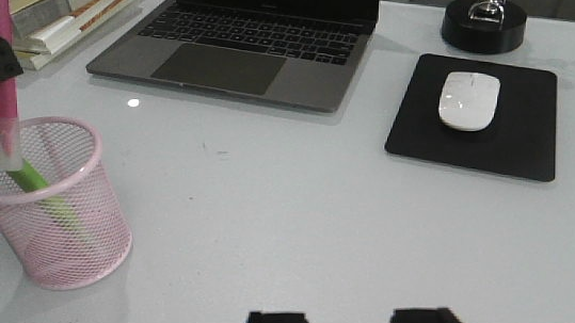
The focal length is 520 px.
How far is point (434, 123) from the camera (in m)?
0.56
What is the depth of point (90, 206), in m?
0.37
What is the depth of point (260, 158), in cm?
51.5
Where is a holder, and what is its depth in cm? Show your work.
Position in the image: (63, 204)
Edges: (26, 121), (84, 286)
Size in the image = √((84 - 26)² + (286 - 121)²) = 175 px
True size ≈ 12.8 cm
Distance from the camera = focal length · true size / size in the image = 520 · 12.8 / 175 = 38.0 cm
